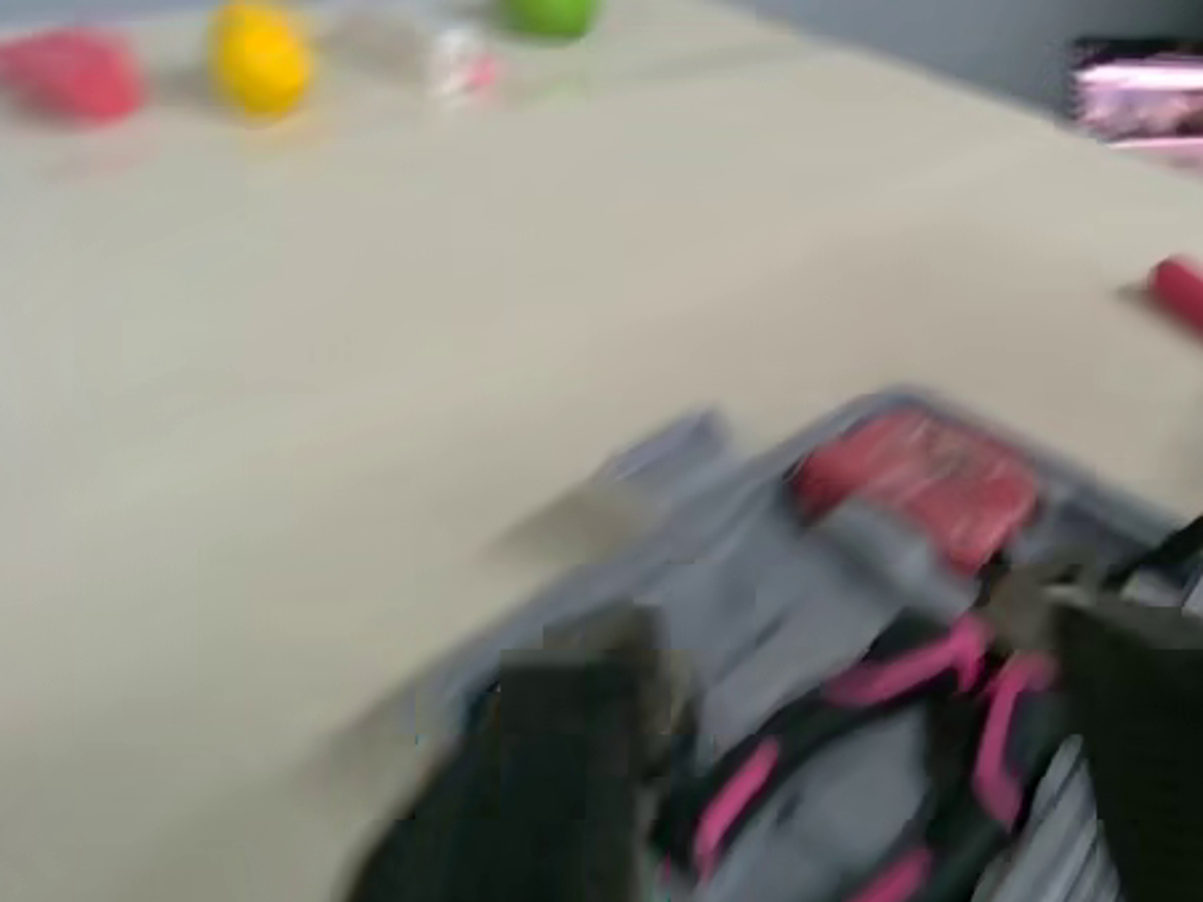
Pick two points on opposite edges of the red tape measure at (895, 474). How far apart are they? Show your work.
Physical size ≈ 6.1 cm
Edges: (821, 447), (1025, 523)
Size in the image = √((1025 - 821)² + (523 - 447)²) = 218 px
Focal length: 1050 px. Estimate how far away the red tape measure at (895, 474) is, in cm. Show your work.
Distance = focal length · physical size / size in the image = 1050 · 6.1 / 218 = 29.4 cm
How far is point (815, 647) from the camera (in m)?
0.242
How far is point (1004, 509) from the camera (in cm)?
29.1
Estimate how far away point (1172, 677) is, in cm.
7.6
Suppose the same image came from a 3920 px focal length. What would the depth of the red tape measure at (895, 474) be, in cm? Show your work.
Distance = focal length · physical size / size in the image = 3920 · 6.1 / 218 = 109.7 cm
